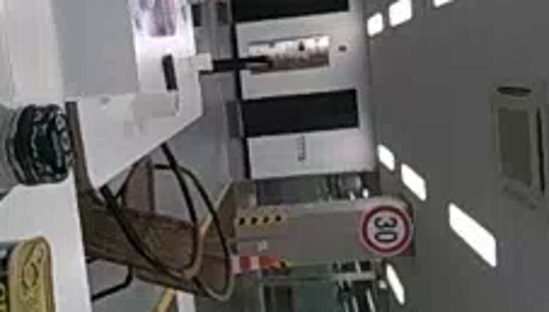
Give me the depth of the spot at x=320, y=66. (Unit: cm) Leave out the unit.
1076

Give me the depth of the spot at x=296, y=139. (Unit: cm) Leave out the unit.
1103

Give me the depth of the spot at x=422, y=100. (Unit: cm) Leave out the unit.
680

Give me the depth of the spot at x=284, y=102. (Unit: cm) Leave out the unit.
1092

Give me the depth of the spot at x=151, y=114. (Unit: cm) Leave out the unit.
117

